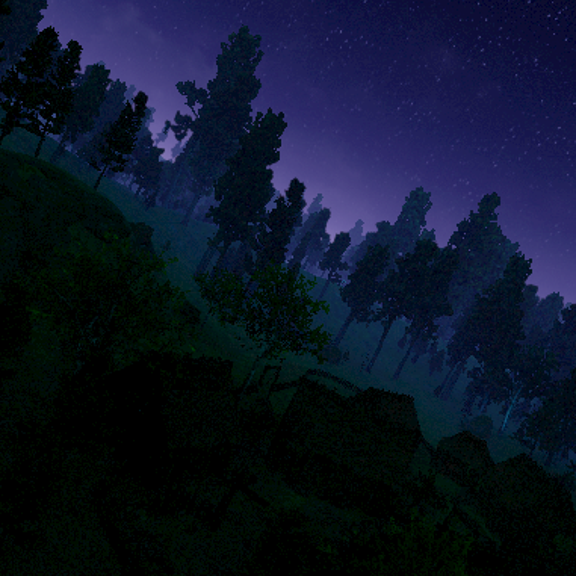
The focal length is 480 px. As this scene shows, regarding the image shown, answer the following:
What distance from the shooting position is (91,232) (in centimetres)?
6799

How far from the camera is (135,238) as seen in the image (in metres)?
80.0

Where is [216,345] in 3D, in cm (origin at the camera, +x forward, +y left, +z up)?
(7355, 1097, -873)

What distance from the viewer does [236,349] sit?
259ft

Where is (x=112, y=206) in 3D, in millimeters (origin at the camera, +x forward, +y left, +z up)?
(71695, 25891, 11974)

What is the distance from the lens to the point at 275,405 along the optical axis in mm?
60140

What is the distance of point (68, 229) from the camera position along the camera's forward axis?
212ft

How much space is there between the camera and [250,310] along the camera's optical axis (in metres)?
49.1

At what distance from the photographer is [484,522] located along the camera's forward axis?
55.8m

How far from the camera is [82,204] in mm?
65576

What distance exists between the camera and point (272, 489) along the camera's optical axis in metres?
40.0

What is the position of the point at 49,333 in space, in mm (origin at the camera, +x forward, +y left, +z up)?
(48143, 23743, -4491)
